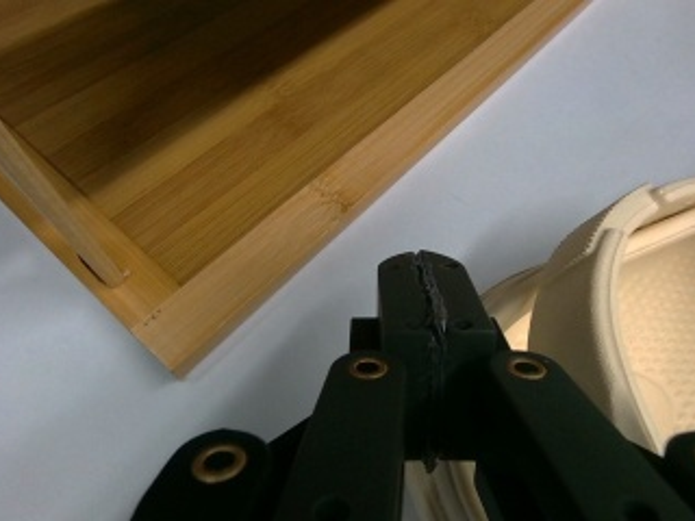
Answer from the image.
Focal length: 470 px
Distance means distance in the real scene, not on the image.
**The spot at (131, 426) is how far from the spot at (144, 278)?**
4.6 centimeters

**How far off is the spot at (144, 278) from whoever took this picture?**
15.7 centimeters

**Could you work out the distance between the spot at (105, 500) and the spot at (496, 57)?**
23.2 centimeters

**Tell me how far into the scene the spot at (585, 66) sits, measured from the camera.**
23.3 centimeters

